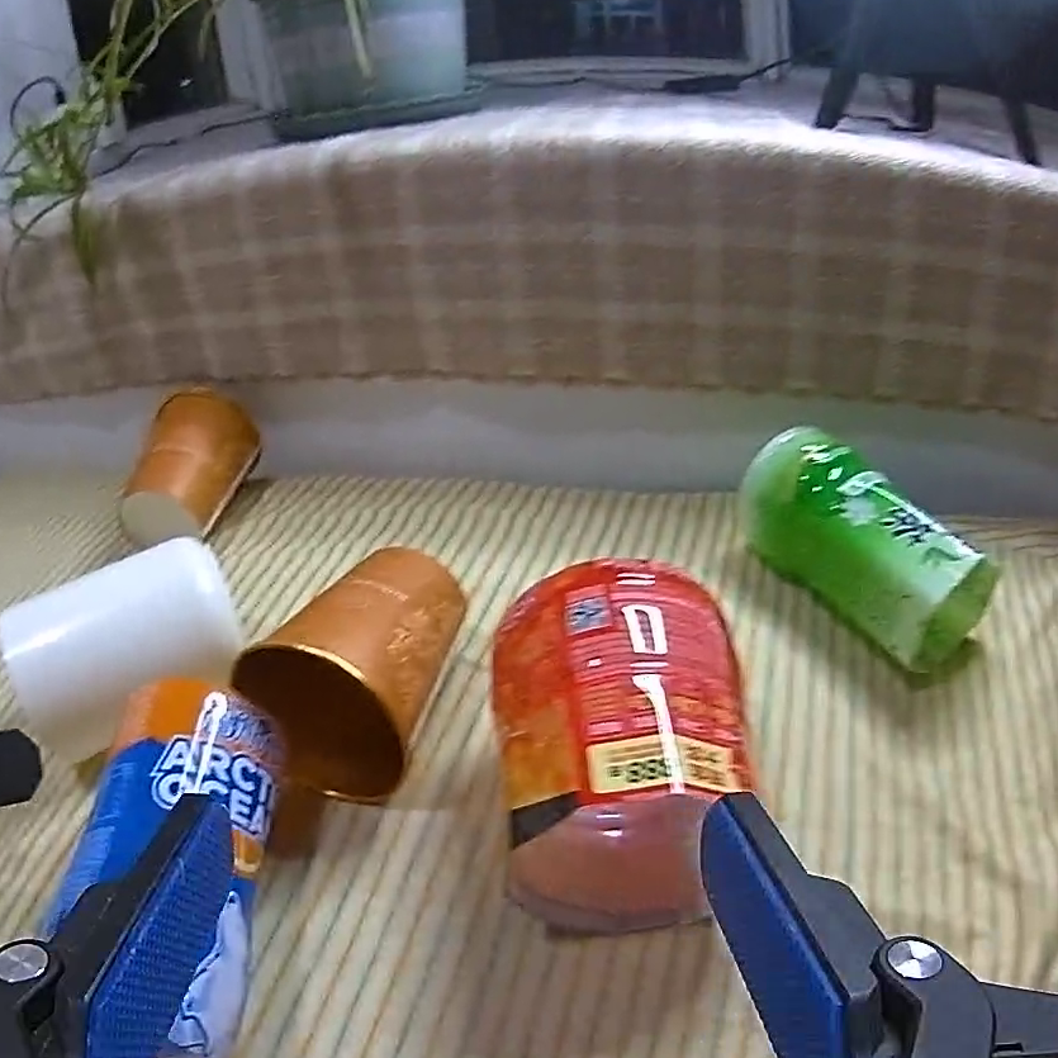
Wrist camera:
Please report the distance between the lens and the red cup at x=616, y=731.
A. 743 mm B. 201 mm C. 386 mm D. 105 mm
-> B
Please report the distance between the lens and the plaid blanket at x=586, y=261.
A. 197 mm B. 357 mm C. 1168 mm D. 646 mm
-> B
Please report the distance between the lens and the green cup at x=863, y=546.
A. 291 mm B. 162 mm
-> A
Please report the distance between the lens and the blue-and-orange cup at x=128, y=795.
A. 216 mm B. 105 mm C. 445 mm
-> A
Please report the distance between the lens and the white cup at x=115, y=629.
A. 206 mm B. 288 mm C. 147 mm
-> B
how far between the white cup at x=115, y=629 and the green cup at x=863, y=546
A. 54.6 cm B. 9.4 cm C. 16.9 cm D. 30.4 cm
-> D
